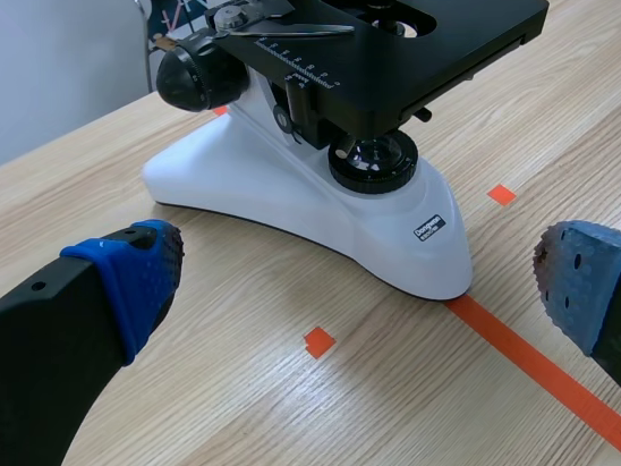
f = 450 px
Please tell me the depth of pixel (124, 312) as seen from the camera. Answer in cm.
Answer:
Approx. 9.3 centimetres.
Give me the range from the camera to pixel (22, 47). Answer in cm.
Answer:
Approx. 117.0 centimetres.
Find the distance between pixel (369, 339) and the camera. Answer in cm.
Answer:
Approx. 32.3 centimetres.
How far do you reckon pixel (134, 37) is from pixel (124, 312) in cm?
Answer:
Approx. 151.6 centimetres.
